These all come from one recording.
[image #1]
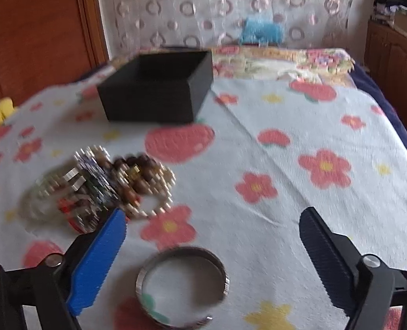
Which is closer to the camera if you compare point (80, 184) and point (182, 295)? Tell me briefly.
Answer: Looks like point (182, 295).
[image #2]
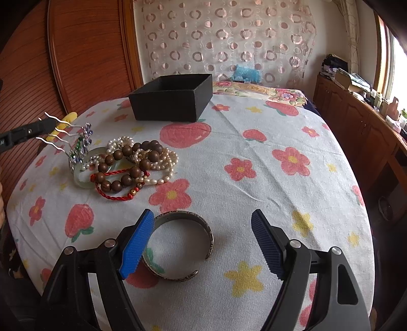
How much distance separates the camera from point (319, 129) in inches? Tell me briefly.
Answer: Maybe 9 in.
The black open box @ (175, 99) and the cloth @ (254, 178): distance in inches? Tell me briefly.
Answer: Somewhere around 7 in.
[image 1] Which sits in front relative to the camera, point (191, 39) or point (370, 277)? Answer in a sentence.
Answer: Point (370, 277) is closest.
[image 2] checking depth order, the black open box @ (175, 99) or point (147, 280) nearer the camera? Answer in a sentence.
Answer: Point (147, 280) is closer to the camera.
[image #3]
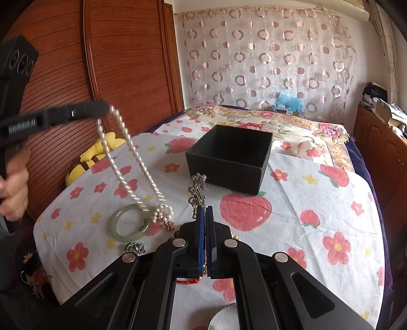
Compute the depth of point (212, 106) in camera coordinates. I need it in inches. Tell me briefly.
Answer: 57 in, roughly.
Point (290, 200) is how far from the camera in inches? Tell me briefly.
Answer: Somewhere near 9 in.
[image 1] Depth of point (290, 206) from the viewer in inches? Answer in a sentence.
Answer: I'd say 7 in.
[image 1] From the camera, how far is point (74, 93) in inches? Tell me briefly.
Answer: About 17 in.
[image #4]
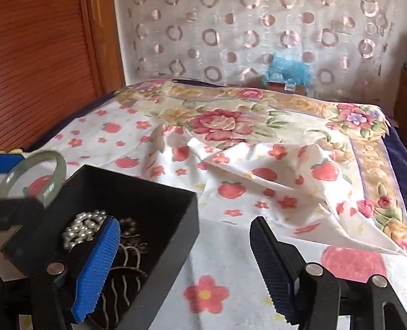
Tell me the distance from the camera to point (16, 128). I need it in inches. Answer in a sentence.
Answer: That's 30 in.
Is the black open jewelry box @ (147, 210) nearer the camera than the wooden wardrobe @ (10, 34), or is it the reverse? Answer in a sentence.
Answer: The closer one is the black open jewelry box.
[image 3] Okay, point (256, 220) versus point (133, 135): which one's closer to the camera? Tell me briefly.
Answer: Point (256, 220).
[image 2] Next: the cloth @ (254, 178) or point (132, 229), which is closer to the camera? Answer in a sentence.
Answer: Point (132, 229) is the nearer one.
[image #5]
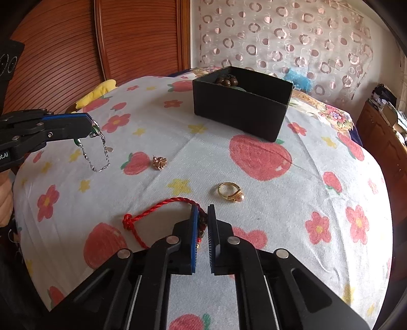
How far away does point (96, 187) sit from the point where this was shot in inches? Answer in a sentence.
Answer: I'd estimate 6 in.
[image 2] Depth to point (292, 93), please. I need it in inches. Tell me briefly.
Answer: Looks like 41 in.
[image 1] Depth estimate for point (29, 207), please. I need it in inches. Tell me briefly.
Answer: Estimated at 8 in.
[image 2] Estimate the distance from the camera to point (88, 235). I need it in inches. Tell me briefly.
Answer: About 5 in from the camera.
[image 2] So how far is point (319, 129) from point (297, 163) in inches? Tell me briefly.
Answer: Approximately 5 in.
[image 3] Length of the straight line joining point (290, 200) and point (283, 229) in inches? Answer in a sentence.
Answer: I get 2 in.
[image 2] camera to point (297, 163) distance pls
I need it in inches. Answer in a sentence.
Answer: Point (297, 163) sits about 7 in away.
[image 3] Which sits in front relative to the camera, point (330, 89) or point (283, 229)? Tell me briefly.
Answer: Going with point (283, 229).
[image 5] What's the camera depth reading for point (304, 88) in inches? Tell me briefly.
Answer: 53 in, roughly.
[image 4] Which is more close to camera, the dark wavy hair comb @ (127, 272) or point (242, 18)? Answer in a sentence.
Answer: The dark wavy hair comb @ (127, 272) is closest.
